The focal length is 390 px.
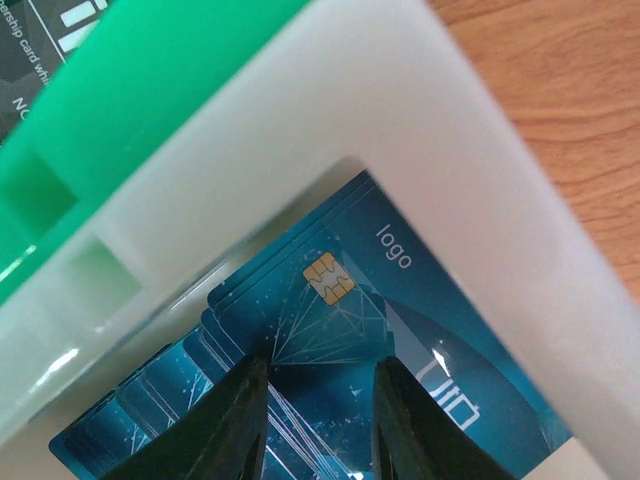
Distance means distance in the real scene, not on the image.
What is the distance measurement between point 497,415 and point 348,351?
0.147 ft

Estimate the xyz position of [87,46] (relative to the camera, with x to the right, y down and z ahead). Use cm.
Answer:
(-2.0, -1.6, 3.3)

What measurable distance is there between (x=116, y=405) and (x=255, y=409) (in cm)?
5.0

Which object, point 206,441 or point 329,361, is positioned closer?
point 206,441

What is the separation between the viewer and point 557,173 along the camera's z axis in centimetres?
10.3

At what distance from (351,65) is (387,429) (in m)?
0.073

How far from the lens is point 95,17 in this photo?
9.3 cm

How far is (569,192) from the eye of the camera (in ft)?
0.339

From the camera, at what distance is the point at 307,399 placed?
100mm

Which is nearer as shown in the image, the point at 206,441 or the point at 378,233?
the point at 206,441

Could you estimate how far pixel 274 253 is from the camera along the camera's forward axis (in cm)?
9.2

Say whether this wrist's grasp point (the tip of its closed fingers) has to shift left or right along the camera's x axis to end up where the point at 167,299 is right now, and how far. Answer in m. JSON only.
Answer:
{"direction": "left", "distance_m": 0.016}

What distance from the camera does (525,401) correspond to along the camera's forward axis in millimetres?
103

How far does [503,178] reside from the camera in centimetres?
3.0

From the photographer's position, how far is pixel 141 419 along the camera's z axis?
0.107 meters

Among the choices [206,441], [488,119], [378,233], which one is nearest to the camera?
[488,119]

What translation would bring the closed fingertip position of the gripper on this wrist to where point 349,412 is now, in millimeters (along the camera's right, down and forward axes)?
(6, 13, 6)

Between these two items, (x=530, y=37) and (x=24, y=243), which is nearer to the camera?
(x=24, y=243)

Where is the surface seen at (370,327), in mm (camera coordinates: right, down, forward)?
(12, 22, 96)

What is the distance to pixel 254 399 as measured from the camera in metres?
0.078

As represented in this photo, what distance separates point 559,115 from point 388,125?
0.092m

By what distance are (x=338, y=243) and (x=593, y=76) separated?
7.6 centimetres

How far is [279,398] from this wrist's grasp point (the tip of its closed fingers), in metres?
0.015

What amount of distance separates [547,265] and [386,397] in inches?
2.19

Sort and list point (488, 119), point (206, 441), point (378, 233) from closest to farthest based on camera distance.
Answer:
1. point (488, 119)
2. point (206, 441)
3. point (378, 233)

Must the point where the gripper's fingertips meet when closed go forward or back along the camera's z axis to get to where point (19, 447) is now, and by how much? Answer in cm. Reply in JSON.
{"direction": "forward", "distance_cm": 3.2}

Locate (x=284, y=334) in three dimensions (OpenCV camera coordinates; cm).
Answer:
(-0.9, 2.4, 9.6)
